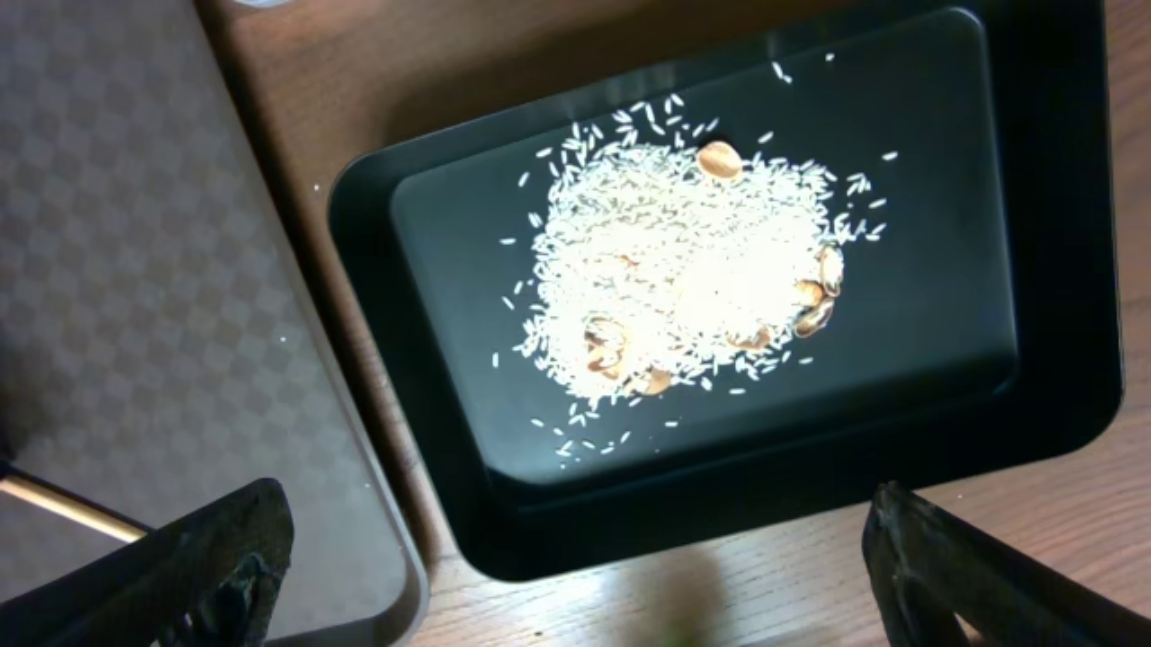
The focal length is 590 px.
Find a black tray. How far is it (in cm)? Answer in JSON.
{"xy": [961, 385], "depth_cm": 26.1}
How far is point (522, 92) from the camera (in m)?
0.235
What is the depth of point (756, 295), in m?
0.251
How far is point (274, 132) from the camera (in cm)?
24.2
